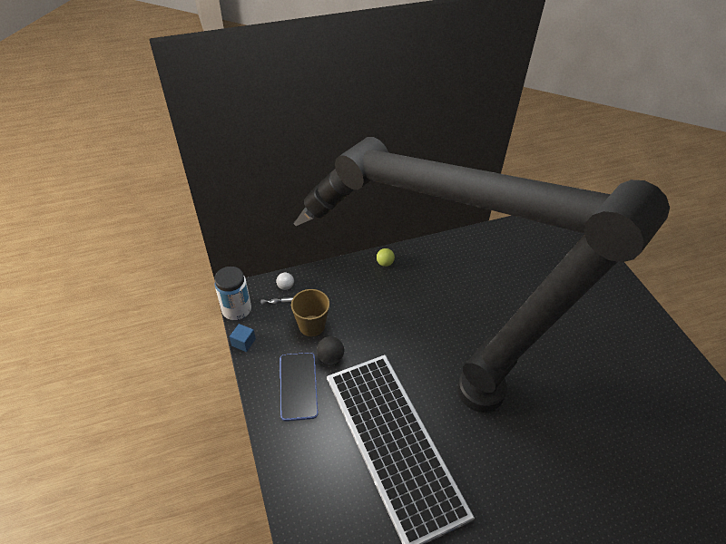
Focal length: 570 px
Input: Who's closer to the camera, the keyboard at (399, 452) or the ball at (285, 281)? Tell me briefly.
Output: Going with the keyboard.
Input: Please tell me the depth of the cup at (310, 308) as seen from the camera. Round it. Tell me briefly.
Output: 125 centimeters or so.
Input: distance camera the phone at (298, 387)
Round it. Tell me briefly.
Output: 114 centimeters or so.
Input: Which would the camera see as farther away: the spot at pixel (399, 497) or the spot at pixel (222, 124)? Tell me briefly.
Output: The spot at pixel (222, 124) sits farther back.
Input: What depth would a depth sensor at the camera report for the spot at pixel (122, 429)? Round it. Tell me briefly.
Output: Roughly 177 centimeters from the viewpoint.
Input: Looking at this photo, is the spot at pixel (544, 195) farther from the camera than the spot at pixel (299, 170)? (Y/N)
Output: N
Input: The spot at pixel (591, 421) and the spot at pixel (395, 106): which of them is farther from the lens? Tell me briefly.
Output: It's the spot at pixel (395, 106).
